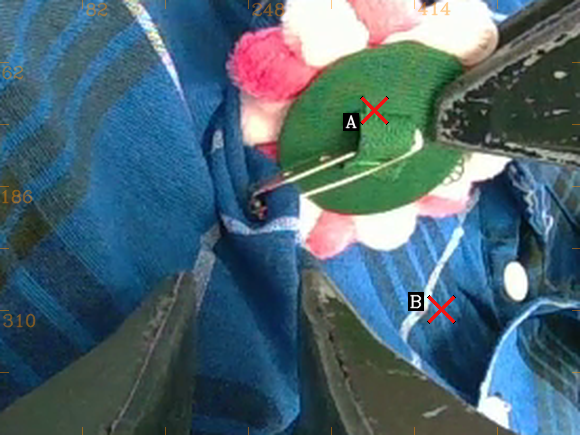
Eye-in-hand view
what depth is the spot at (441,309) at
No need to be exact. Roughly 24 cm
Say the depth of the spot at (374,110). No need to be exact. Roughly 16 cm
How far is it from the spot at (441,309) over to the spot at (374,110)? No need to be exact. Roughly 9 cm
